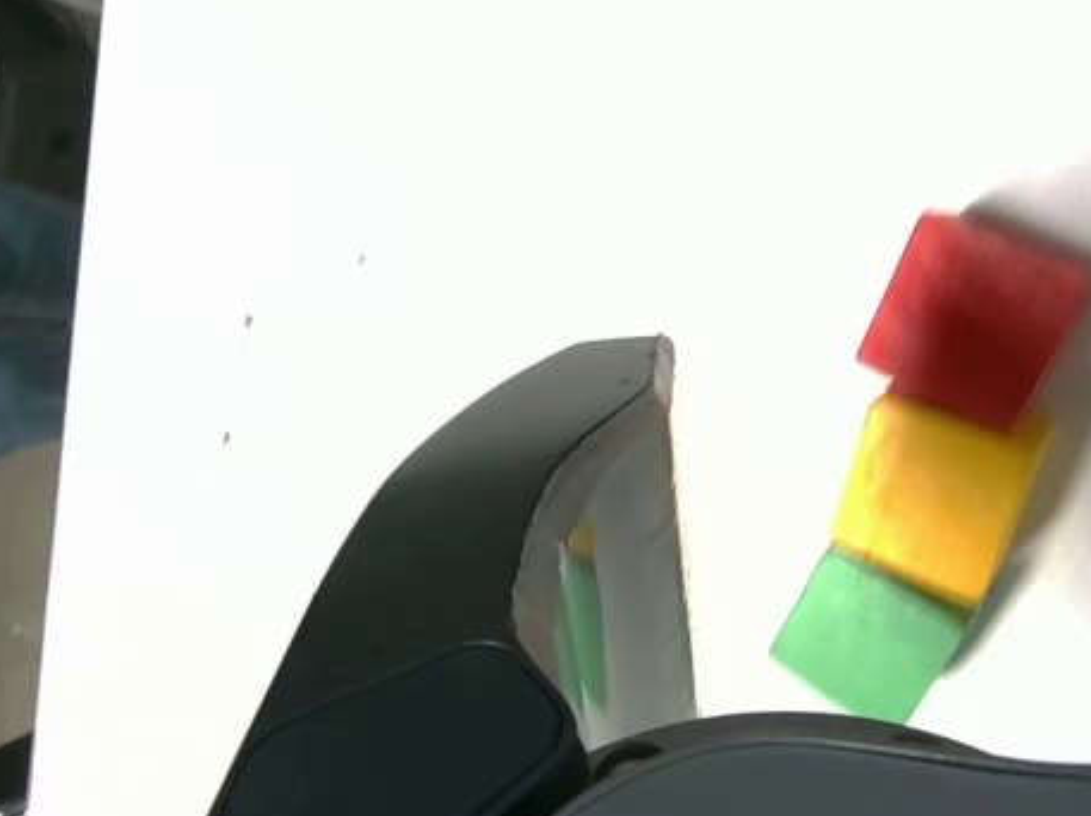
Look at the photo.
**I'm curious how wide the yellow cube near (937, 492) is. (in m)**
A gripper closing on the yellow cube near (937, 492) needs an opening of about 0.040 m.

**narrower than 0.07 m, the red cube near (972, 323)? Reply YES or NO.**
YES

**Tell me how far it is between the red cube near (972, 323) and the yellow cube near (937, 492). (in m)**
As the crow flies, the red cube near (972, 323) to the yellow cube near (937, 492) is 0.041 m.

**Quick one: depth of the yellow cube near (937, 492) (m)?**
Seen from the camera, the yellow cube near (937, 492) lies at a depth of 0.222 m.

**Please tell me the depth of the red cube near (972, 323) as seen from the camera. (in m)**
Measured from the camera, the red cube near (972, 323) is 0.209 m away.

